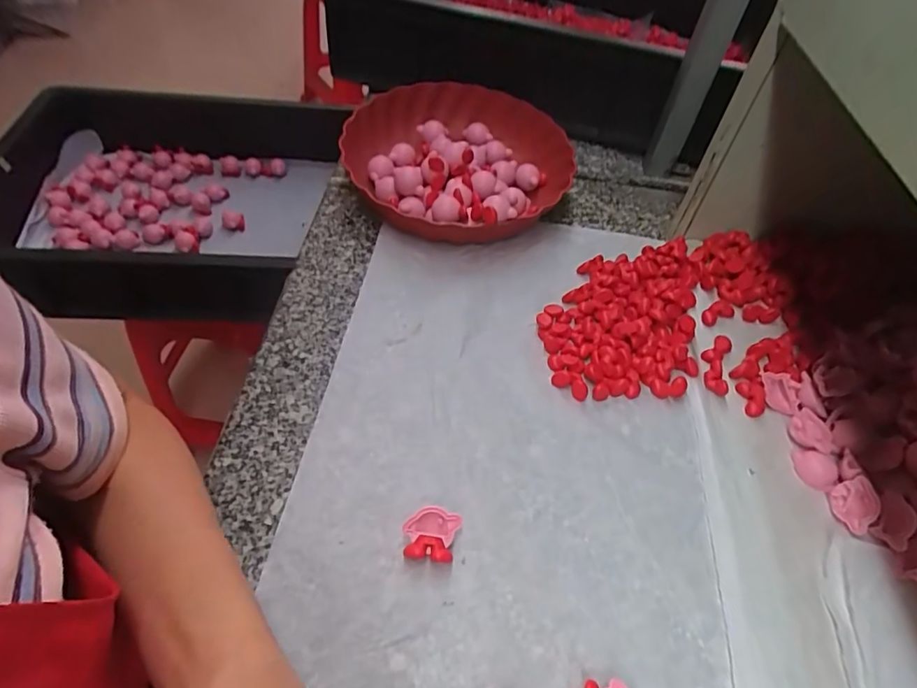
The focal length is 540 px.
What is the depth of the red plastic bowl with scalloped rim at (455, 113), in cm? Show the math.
Edge pixels: (339, 159), (575, 159)
Physical size ≈ 25.8 cm
Size in pixels = 575 - 339 = 236 px
Distance from the camera = focal length × physical size / size in pixels = 540 × 25.8 / 236 = 59.0 cm
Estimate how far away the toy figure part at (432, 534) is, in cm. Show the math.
Edge pixels: (403, 526), (461, 526)
Physical size ≈ 3.9 cm
Size in pixels = 461 - 403 = 58 px
Distance from the camera = focal length × physical size / size in pixels = 540 × 3.9 / 58 = 36.3 cm
